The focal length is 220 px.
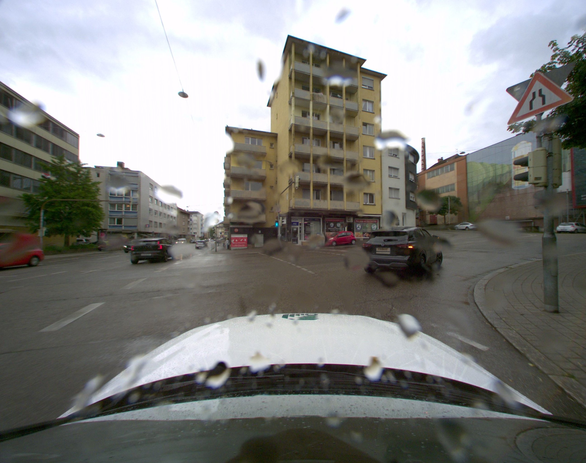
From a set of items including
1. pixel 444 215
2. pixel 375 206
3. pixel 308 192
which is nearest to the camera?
pixel 308 192

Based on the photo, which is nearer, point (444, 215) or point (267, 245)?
point (267, 245)

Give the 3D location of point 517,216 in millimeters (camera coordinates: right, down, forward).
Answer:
(42280, -2541, 42091)

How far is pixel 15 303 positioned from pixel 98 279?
9.65 feet

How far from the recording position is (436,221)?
60442 millimetres

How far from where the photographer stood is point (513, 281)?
5.73 meters

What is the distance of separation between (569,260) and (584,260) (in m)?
0.47

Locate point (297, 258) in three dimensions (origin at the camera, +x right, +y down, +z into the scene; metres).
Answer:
(0.04, 1.61, 12.47)

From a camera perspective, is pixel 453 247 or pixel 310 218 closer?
pixel 453 247

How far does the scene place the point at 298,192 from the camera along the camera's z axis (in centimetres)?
2454

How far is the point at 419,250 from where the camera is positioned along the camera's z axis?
254 inches

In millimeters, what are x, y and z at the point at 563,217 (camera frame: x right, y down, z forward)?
(42235, -1920, 34729)

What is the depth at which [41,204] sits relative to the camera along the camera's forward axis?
26.2 metres

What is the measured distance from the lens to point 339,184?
24.9 m

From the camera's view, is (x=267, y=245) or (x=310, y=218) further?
(x=267, y=245)

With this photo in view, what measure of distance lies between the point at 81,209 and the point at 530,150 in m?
38.5

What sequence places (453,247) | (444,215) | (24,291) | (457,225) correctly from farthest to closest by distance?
(444,215), (457,225), (453,247), (24,291)

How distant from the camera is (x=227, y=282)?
684cm

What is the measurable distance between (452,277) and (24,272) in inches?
723

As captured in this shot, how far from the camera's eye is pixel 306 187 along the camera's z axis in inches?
976

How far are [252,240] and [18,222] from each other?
94.2 ft

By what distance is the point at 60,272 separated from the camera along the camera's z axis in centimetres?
1041

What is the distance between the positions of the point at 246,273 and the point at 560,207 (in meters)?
51.1
